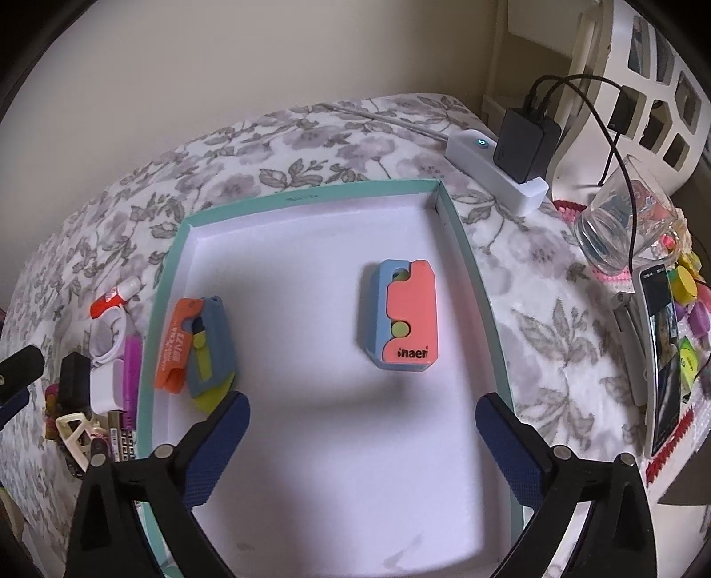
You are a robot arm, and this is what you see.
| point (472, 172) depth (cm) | 24 |
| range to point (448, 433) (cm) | 15 |
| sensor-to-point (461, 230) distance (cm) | 18 |
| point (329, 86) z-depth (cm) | 33 |
